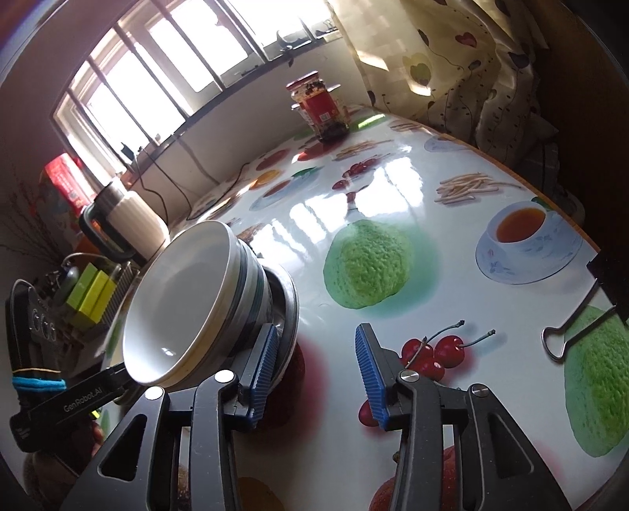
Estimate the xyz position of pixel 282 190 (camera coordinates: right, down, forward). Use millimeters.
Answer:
(-50, -119, 360)

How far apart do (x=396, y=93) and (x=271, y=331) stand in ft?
1.82

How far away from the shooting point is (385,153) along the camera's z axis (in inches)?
10.83

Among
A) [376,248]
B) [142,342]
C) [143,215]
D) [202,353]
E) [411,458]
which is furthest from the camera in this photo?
[143,215]

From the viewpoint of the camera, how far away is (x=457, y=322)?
4.66 inches

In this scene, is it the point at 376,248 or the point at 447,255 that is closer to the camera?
the point at 447,255

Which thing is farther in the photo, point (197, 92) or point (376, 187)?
point (197, 92)

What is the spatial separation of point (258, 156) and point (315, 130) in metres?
0.29

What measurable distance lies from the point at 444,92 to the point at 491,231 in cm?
41.7

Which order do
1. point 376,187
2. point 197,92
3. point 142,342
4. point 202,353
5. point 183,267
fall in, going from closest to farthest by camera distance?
point 202,353
point 142,342
point 183,267
point 376,187
point 197,92

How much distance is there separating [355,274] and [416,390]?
12.0cm

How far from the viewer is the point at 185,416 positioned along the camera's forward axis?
5.8 centimetres

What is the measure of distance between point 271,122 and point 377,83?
30.5 cm

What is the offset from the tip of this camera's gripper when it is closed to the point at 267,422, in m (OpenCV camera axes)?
(-0.032, 0.067, 0.006)

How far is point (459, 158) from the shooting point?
19.9cm

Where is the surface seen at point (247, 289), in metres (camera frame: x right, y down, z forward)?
(-0.032, 0.011, 0.112)

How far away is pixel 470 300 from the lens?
0.397 ft

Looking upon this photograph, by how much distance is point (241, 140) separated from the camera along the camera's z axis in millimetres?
598

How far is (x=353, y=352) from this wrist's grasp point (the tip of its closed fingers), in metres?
0.03

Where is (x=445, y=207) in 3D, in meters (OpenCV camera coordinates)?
(0.108, -0.049, 0.173)

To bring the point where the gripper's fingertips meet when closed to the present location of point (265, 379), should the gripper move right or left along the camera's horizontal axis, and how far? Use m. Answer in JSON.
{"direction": "left", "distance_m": 0.019}

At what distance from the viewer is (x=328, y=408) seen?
0.409ft

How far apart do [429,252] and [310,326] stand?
0.10 m

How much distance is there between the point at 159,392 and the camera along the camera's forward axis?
62 millimetres

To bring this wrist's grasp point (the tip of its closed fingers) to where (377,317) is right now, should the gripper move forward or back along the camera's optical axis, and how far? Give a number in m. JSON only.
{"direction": "forward", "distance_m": 0.019}

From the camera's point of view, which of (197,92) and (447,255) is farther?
(197,92)

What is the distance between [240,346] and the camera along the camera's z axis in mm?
108
